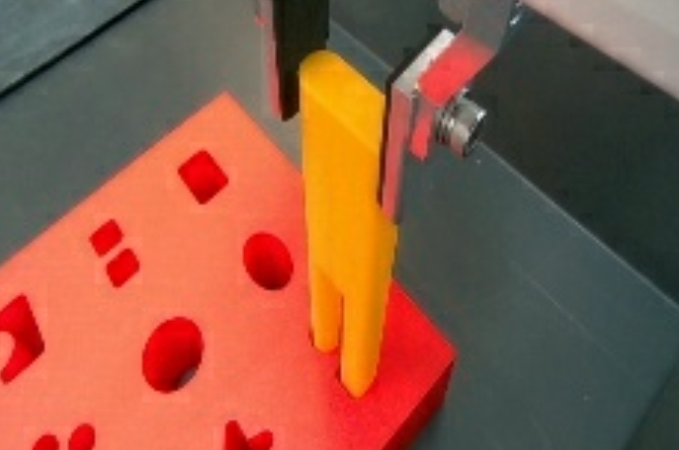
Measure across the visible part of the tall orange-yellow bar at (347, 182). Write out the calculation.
Real span: about 14.5 cm
Edges: (341, 59), (360, 396)
Span in pixels = sqrt((360 - 341)^2 + (396 - 59)^2) = 338 px
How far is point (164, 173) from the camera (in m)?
0.333
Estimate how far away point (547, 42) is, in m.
0.307
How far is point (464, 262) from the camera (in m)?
0.337
